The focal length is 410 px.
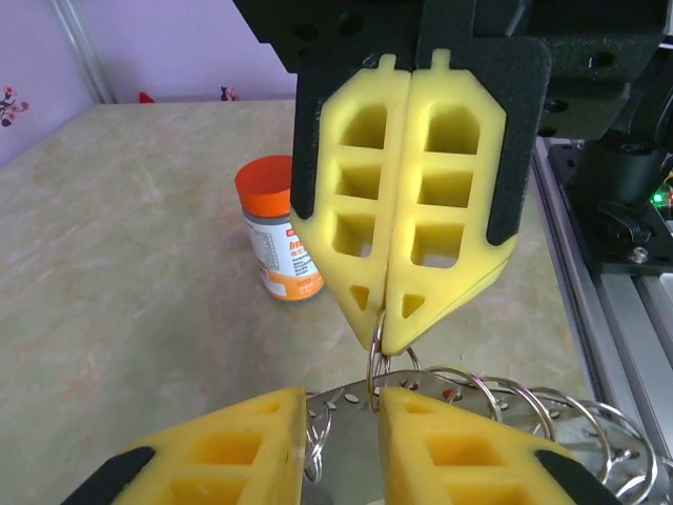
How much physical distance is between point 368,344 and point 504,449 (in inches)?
1.55

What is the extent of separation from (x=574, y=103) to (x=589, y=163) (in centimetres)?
29.8

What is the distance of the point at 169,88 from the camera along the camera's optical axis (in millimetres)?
761

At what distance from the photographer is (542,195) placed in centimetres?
42.3

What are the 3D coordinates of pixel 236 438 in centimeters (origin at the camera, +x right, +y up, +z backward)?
(-1.7, -3.2, -7.1)

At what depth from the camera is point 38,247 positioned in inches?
17.00

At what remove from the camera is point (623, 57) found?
3.93 inches

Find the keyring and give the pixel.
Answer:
(318, 443)

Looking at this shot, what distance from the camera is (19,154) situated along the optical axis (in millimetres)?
633

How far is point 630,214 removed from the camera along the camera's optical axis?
1.182 feet

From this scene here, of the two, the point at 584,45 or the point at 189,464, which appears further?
the point at 584,45

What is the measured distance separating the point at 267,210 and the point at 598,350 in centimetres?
24.7

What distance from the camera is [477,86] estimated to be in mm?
82

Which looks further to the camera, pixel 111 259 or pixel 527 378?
pixel 111 259

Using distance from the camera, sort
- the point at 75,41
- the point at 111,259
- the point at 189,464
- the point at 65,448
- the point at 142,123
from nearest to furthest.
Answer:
the point at 189,464 → the point at 65,448 → the point at 111,259 → the point at 142,123 → the point at 75,41

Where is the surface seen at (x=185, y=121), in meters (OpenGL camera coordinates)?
(-0.238, 0.206, -0.649)

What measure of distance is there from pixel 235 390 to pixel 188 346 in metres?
0.06

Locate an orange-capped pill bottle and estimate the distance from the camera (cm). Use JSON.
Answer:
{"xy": [279, 245], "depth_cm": 29.4}

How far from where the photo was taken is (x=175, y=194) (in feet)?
1.59
